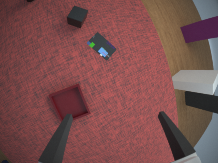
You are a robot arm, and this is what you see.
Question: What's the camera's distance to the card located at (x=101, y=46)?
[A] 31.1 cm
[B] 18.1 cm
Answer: [A] 31.1 cm

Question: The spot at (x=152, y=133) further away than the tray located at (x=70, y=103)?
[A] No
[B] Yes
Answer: [B] Yes

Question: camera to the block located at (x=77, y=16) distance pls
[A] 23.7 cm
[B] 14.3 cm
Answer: [A] 23.7 cm

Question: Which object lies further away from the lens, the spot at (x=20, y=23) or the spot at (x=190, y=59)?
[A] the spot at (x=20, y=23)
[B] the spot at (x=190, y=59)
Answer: [B] the spot at (x=190, y=59)

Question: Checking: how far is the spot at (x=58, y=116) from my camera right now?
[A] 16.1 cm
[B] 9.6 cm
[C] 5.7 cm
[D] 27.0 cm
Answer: [D] 27.0 cm

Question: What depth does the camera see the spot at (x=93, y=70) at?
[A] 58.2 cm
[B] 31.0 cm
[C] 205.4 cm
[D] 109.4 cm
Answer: [B] 31.0 cm

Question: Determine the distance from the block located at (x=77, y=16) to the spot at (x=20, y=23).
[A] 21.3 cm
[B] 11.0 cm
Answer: [A] 21.3 cm

